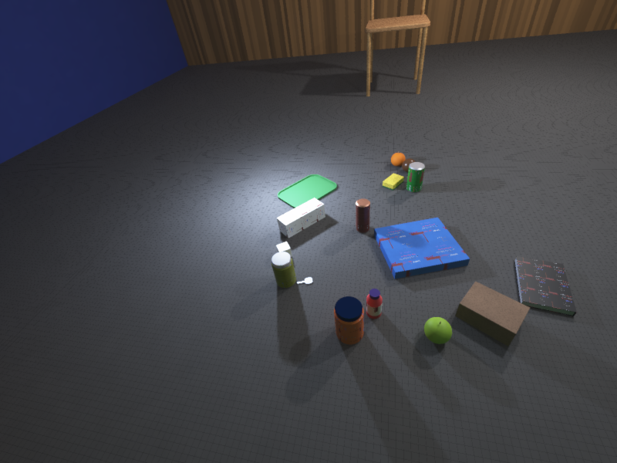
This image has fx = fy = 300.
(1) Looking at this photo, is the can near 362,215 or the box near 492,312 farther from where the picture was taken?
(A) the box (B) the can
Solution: B
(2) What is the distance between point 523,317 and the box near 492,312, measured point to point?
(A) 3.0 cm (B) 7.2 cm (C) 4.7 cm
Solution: B
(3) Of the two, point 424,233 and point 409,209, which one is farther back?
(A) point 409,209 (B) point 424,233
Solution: A
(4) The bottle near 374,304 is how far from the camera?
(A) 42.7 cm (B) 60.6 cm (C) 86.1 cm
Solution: C
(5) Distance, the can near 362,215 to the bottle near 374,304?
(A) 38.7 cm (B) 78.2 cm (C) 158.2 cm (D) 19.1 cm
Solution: A
